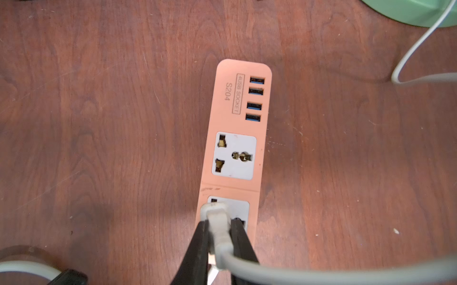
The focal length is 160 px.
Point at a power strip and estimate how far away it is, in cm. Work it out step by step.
Pixel: (238, 117)
Opposite edges: (205, 148), (263, 154)
Apparent span = sqrt((263 - 205)^2 + (154 - 148)^2) = 58 px
Actual span ≈ 5.3 cm
Distance from the camera = focal length * actual span / apparent span = 160 * 5.3 / 58 = 14.6 cm
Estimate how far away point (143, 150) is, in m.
0.17
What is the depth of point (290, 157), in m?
0.17
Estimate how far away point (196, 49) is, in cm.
19.0
